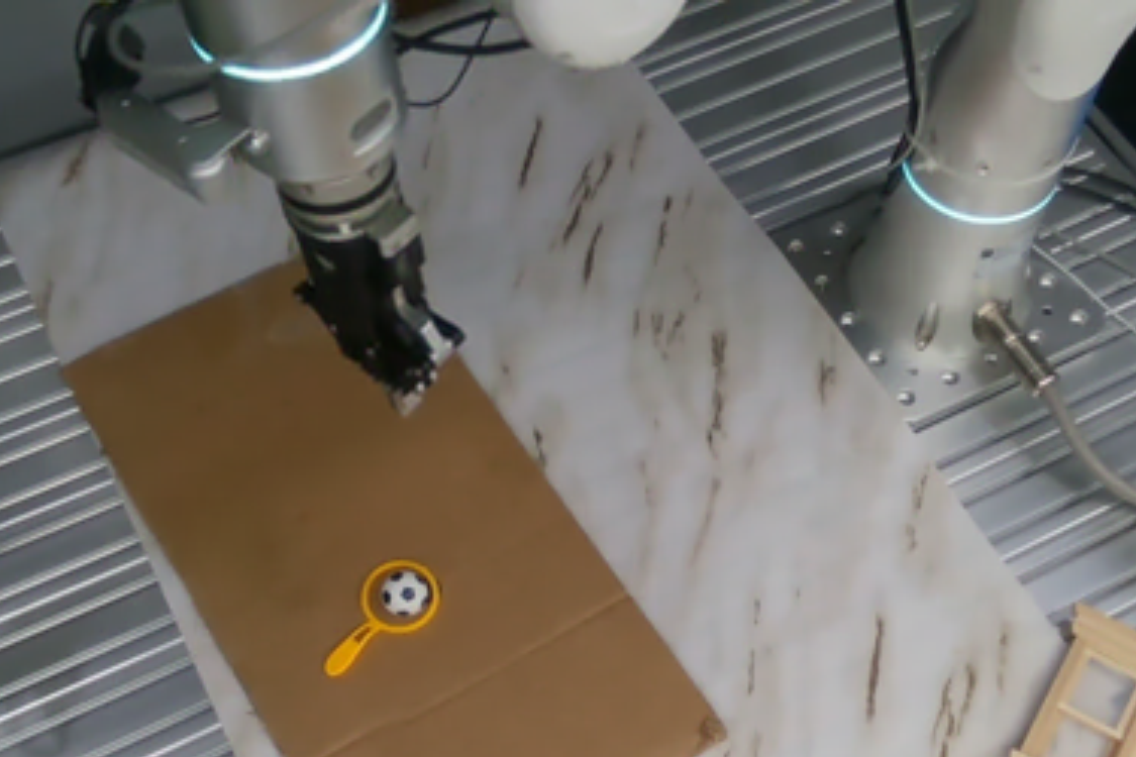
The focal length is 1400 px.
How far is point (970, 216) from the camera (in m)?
1.074
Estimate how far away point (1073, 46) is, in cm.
91.8
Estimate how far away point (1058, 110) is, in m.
0.980
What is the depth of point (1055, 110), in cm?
97.9
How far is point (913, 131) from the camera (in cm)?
107.1
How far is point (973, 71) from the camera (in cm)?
97.3
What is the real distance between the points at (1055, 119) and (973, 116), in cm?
5.7
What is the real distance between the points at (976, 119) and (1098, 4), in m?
0.126
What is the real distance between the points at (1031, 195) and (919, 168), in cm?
8.7
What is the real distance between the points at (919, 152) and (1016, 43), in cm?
14.9
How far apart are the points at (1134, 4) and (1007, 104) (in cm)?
10.2
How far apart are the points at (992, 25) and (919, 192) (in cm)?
17.1
